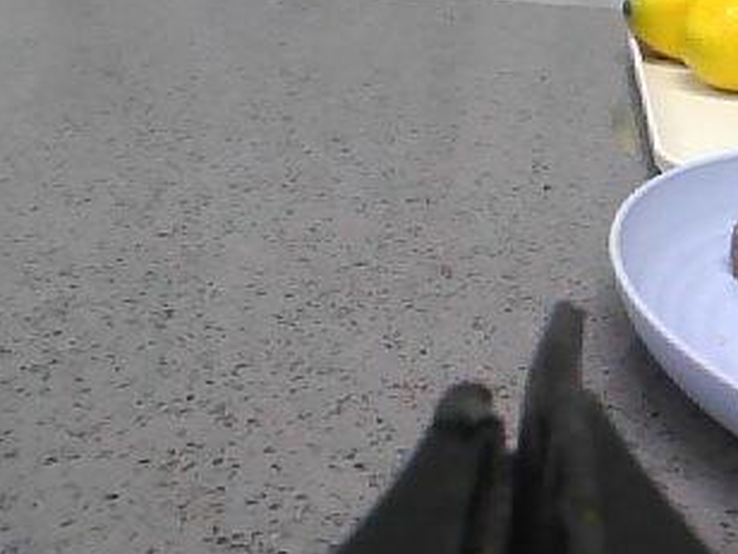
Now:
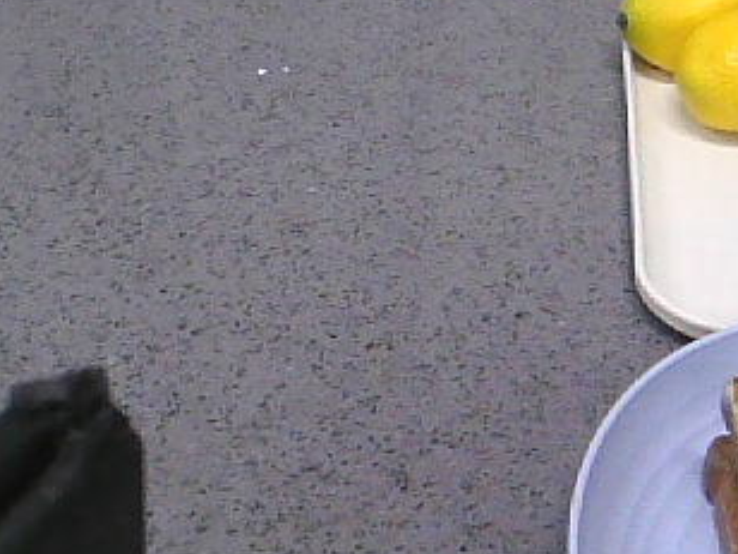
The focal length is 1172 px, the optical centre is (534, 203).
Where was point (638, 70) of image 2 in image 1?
[646, 57]
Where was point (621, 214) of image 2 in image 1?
[637, 136]
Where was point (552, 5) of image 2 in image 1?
[560, 29]
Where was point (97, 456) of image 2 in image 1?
on the gripper
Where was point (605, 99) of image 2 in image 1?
[614, 77]
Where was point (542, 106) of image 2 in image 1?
[557, 80]
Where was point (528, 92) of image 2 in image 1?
[543, 72]
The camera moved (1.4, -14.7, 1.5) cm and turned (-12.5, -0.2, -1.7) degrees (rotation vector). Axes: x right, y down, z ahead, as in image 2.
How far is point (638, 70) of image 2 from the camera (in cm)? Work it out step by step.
Same point in image 1: (646, 57)
Lens distortion: small
With the camera's turn undone = (646, 57) rotated by (12.5, 0.2, 1.7) degrees = (665, -211)
Disparity in y = -211 - 70 = -281 px
Pixels from centre = -211 - 203 = -414 px
Depth = (focal length · move down - pixels from centre · move ahead) / disparity = (1172 · (-14.7) - (-414) · 1.5) / (-281) = (-17228.4 - (-621)) / (-281) = -16607.4 / (-281) = 59.1 cm
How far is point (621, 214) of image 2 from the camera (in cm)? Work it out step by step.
Same point in image 1: (637, 136)
Lens distortion: small
With the camera's turn undone = (637, 136) rotated by (12.5, 0.2, 1.7) degrees = (651, -125)
Disparity in y = -125 - 214 = -339 px
Pixels from centre = -125 - 203 = -328 px
Depth = (focal length · move down - pixels from centre · move ahead) / disparity = (1172 · (-14.7) - (-328) · 1.5) / (-339) = (-17228.4 - (-492)) / (-339) = -16736.4 / (-339) = 49.4 cm
